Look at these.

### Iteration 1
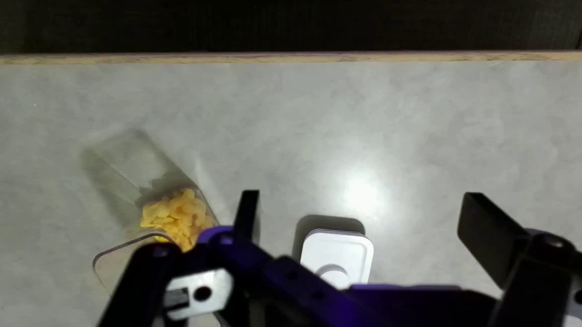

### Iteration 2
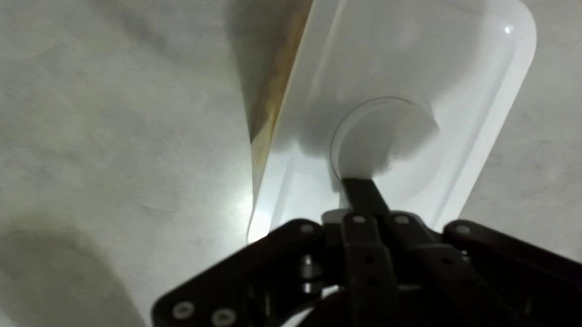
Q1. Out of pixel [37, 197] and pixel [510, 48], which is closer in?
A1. pixel [510, 48]

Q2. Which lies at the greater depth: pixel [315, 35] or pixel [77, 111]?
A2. pixel [77, 111]

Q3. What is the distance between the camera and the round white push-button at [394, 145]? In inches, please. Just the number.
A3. 6.8

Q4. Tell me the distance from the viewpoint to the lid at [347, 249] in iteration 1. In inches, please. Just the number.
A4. 21.5

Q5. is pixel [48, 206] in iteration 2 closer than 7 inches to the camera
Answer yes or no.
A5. No

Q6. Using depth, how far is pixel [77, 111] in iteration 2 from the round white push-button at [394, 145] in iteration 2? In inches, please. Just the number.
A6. 10.6

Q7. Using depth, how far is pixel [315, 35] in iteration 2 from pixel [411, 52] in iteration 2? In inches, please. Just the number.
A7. 1.7

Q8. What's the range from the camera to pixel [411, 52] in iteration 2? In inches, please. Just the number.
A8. 6.4

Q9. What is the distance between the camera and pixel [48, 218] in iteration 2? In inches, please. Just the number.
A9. 13.5

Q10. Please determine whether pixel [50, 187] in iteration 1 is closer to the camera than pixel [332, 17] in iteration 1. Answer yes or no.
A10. Yes

